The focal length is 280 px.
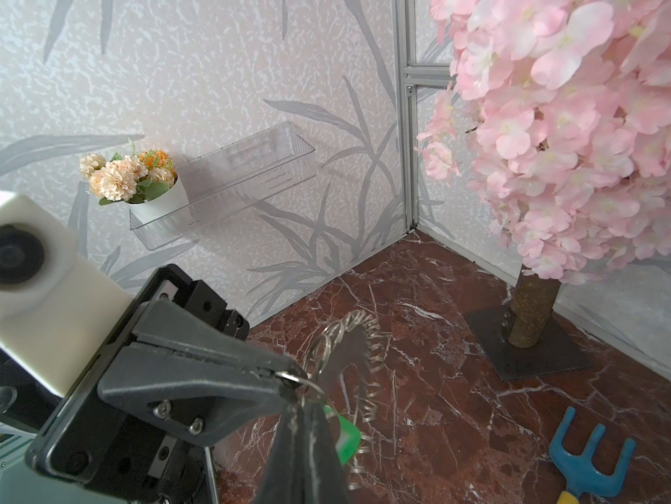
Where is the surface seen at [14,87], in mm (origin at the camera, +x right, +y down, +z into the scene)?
(-479, -230, 365)

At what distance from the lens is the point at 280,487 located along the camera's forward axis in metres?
0.06

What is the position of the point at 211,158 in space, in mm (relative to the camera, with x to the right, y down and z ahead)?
(-256, -179, 551)

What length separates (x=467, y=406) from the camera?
51.5 cm

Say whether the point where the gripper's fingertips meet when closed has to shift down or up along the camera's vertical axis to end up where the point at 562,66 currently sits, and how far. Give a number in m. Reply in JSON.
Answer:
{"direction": "up", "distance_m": 0.155}

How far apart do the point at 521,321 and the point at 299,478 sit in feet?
1.87

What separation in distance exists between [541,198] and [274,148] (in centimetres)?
47.9

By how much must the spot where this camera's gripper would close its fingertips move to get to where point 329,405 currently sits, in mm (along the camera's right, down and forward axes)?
(8, 13, 33)

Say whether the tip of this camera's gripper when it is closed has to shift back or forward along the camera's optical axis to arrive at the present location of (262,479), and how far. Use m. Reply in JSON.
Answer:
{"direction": "back", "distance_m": 0.032}

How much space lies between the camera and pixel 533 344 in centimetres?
56.9

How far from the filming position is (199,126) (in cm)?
52.0

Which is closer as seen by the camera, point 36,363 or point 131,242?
point 36,363

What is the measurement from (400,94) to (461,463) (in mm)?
701

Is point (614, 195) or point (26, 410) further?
point (614, 195)

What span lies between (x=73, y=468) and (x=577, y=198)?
35.5 centimetres

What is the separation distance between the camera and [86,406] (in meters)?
0.10

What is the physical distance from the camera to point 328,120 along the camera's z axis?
651 mm

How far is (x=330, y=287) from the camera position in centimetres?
77.4

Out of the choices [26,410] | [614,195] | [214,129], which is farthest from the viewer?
[214,129]

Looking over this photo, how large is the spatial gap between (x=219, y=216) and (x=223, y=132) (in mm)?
170

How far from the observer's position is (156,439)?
0.13m

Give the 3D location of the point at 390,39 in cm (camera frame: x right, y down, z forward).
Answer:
(11.4, -43.1, 63.7)

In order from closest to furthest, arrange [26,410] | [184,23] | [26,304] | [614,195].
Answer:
[26,304], [26,410], [614,195], [184,23]

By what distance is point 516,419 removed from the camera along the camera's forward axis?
491 mm

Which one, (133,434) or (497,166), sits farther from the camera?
(497,166)

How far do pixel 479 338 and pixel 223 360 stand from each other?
0.60 metres

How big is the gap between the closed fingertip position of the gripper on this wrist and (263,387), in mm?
17
